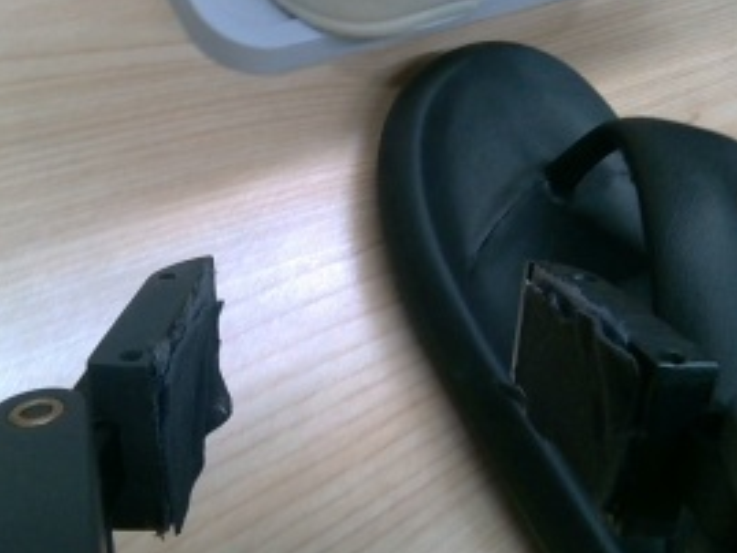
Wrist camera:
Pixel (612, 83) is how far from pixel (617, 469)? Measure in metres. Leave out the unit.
0.226

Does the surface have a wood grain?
Yes, it does.

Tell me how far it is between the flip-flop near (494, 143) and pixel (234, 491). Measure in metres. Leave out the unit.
0.133

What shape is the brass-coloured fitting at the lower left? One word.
Round

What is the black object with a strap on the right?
It is a black flip-flop.

